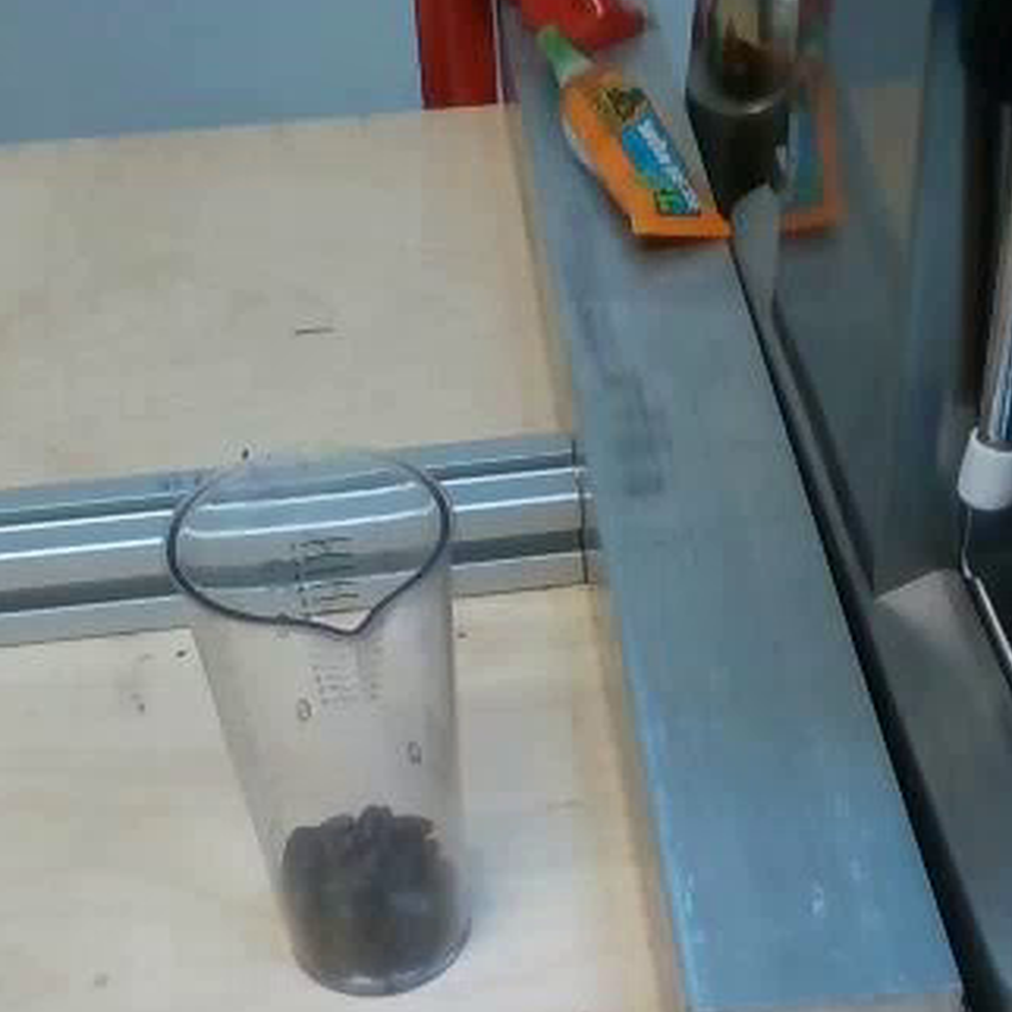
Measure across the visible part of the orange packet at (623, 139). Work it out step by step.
True size ≈ 2.4 cm
Edge pixels: (586, 164), (658, 118)
Apparent size = sqrt((658 - 586)^2 + (164 - 118)^2) = 85 px
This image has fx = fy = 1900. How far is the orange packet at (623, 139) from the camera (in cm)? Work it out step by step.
Depth = focal length * true size / apparent size = 1900 * 2.4 / 85 = 53.6 cm
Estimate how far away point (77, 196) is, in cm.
66.0
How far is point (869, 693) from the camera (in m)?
0.41
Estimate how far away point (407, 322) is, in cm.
59.7
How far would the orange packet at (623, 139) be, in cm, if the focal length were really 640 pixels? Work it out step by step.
Depth = focal length * true size / apparent size = 640 * 2.4 / 85 = 18.1 cm
